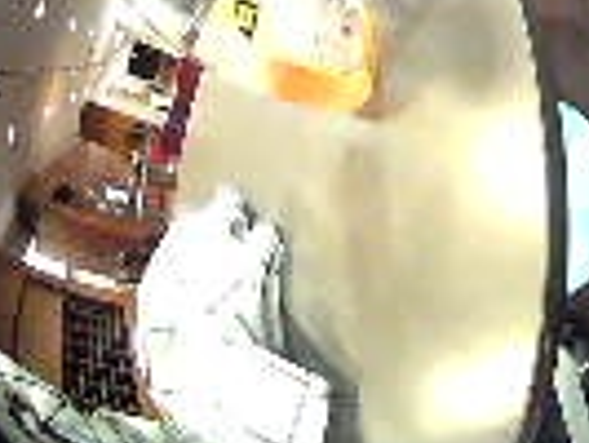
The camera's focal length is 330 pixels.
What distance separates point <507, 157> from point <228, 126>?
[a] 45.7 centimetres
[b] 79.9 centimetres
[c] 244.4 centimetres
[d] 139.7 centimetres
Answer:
[a]
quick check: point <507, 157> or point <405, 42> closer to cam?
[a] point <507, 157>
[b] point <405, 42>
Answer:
[a]
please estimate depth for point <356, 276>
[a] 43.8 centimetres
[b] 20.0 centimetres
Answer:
[b]
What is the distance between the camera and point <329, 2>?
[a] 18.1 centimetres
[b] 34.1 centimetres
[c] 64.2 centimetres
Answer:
[a]
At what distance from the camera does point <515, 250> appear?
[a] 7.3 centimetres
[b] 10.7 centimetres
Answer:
[b]
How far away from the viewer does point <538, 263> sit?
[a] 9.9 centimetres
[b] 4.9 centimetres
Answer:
[a]
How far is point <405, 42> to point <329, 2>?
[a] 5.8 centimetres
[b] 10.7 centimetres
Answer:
[a]
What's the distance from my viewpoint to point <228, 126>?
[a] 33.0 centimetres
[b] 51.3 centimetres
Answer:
[b]
